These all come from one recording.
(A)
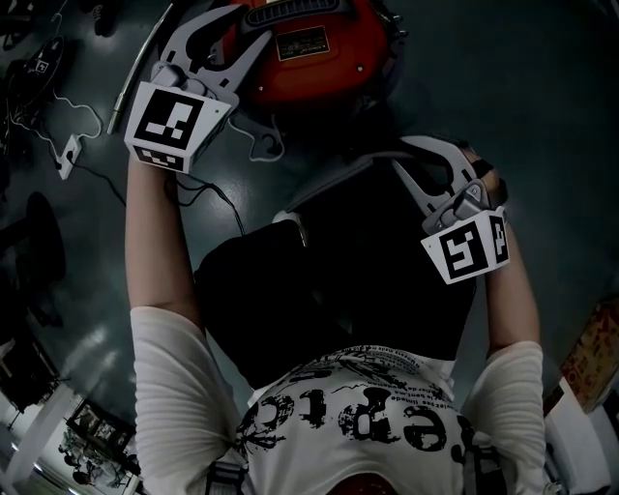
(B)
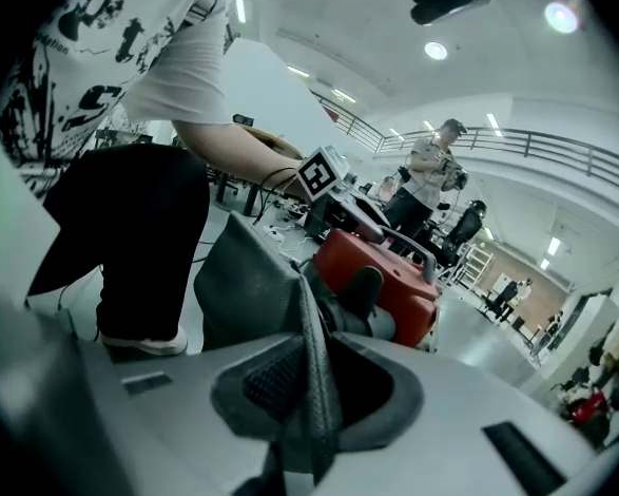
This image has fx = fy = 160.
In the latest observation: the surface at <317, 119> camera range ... 349 centimetres
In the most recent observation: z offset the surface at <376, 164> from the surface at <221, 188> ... 395 centimetres
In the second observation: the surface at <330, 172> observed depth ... 24 centimetres
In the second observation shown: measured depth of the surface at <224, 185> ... 159 centimetres
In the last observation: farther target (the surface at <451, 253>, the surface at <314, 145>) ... The surface at <314, 145>
